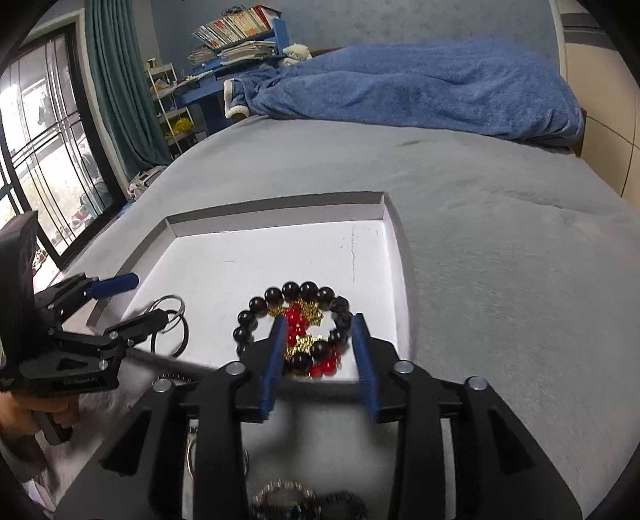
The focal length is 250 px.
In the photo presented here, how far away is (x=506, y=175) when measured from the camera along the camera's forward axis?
13.23 inches

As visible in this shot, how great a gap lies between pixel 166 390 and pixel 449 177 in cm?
42.2

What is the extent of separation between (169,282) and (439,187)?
0.380 metres

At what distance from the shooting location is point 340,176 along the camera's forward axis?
378 mm

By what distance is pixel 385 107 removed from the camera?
26.95 inches

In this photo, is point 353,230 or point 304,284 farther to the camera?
point 353,230

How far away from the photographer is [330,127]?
2.187 feet

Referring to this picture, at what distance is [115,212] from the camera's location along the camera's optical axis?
153.0 centimetres

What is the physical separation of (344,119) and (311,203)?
667 mm

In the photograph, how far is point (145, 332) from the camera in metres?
0.143

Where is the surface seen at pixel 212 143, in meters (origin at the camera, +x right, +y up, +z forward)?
(-0.324, 0.369, 0.647)

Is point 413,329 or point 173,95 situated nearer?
point 413,329

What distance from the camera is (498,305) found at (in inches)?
6.41

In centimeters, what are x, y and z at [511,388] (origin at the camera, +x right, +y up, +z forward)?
(13.3, -8.6, 11.2)

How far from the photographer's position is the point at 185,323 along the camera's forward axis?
198 millimetres

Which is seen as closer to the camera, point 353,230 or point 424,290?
point 424,290
